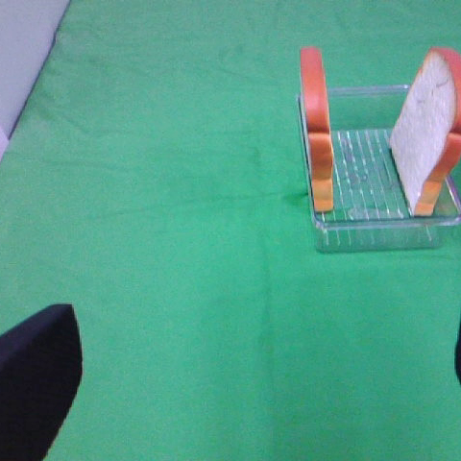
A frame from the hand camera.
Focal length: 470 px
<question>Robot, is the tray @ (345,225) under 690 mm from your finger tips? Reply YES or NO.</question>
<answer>YES.</answer>
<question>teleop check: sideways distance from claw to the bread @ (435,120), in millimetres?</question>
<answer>Right by 155 mm.</answer>
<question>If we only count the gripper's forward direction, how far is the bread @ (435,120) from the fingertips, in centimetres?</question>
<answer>About 32.4 cm.</answer>
